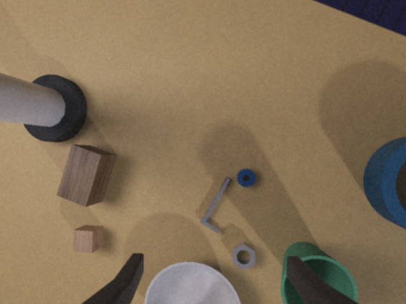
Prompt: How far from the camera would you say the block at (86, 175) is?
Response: I'd estimate 13.6 in.

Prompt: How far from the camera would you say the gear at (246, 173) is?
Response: I'd estimate 13.5 in.

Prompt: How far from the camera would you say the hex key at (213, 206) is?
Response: I'd estimate 13.9 in.

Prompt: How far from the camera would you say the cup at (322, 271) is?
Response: I'd estimate 13.0 in.

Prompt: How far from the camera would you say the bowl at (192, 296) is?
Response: I'd estimate 14.2 in.

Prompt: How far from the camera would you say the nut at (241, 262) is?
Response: I'd estimate 13.6 in.

